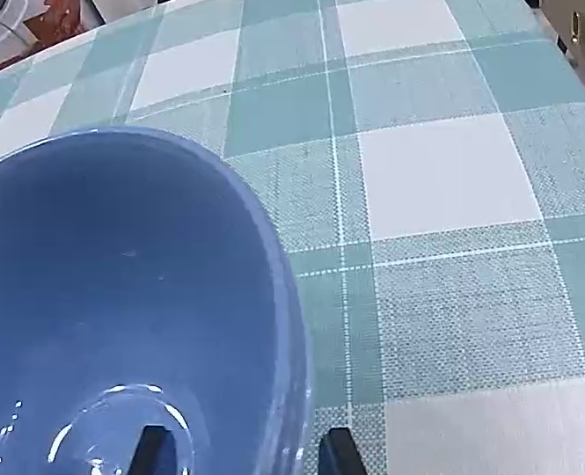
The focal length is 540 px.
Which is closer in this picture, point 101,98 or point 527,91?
point 527,91

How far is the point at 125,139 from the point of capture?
0.520 feet

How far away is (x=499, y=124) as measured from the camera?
258 mm

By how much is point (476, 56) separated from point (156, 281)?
0.776 ft

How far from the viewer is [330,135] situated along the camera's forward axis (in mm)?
284

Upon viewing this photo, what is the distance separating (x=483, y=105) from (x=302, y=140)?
0.326 feet

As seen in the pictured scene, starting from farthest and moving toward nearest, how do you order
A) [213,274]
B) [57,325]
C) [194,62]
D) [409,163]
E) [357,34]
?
[194,62] → [357,34] → [409,163] → [57,325] → [213,274]

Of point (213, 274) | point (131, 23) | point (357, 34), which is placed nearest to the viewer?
point (213, 274)

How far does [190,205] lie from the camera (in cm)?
15.3

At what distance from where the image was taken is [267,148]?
0.953ft

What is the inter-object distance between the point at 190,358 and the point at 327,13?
0.967 ft

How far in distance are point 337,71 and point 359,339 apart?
18.3cm

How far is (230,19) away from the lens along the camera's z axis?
1.336 ft

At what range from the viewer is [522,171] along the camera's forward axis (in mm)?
236

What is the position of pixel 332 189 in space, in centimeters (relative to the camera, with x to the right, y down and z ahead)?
(1.9, -2.3, 25.8)

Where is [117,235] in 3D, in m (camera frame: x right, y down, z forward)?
(-0.057, -0.001, 0.171)

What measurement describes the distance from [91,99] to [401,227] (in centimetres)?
27.7

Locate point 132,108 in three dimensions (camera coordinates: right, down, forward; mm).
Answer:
(-110, -93, 361)

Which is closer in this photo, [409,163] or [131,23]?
[409,163]

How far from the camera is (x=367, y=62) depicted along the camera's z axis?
1.048 ft

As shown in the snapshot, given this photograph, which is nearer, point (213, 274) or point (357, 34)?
point (213, 274)

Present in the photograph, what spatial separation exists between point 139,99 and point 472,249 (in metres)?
0.257

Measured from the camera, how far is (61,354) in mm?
184
